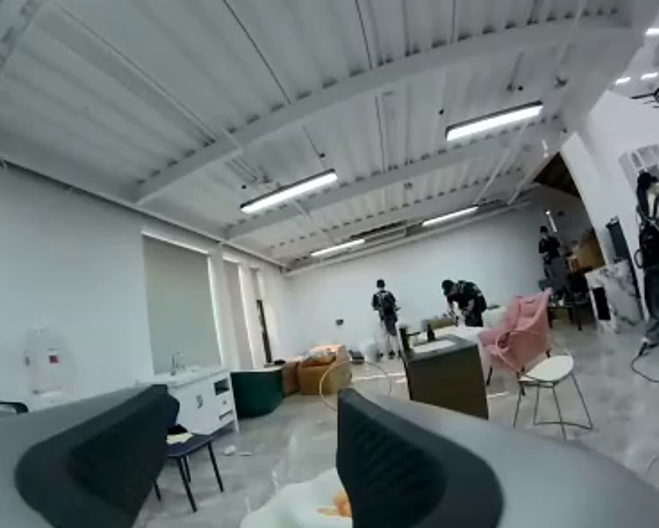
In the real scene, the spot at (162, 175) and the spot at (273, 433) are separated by 3.0 metres, point to point.
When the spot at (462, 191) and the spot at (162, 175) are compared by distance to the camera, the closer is the spot at (162, 175).
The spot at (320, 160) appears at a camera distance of 3.1 metres.
